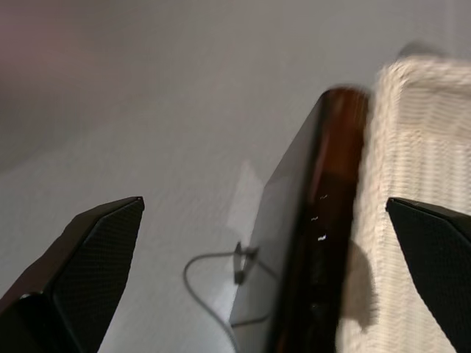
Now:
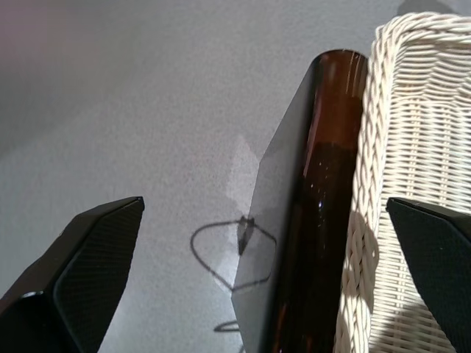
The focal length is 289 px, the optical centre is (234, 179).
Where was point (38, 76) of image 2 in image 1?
[57, 94]
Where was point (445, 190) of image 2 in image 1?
hidden
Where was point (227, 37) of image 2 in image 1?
[239, 69]
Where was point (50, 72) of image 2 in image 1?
[69, 91]
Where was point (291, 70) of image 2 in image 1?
[298, 103]
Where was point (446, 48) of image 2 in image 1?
[442, 89]
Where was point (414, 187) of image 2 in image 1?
hidden
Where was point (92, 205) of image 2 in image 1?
hidden
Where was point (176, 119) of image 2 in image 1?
[186, 142]
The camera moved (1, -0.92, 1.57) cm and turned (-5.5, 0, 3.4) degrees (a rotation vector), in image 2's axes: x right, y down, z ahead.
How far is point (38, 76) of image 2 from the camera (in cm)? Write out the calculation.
Match in image 1: (57, 94)
Lens distortion: small
Corrected for the turn = (57, 94) rotated by (5.5, 0, -3.4) degrees = (46, 74)
Shift in x = 46 - 38 = 8 px, too small to triangulate
Estimated depth ≈ 72.9 cm
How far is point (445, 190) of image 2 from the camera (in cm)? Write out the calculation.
Match in image 1: hidden, so can't triangulate
Estimated depth ≈ 21.8 cm
